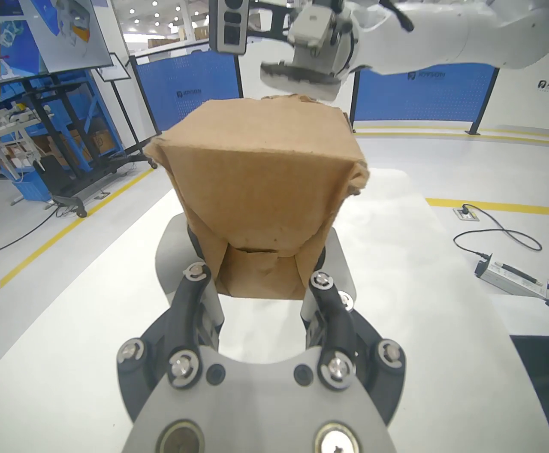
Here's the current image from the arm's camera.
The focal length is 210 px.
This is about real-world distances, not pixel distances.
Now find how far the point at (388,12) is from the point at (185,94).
327.8 cm

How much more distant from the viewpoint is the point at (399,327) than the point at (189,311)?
15.4 cm

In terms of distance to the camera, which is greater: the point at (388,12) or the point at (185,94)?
The point at (185,94)

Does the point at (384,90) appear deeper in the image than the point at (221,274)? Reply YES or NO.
YES

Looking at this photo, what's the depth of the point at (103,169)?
208.5 cm

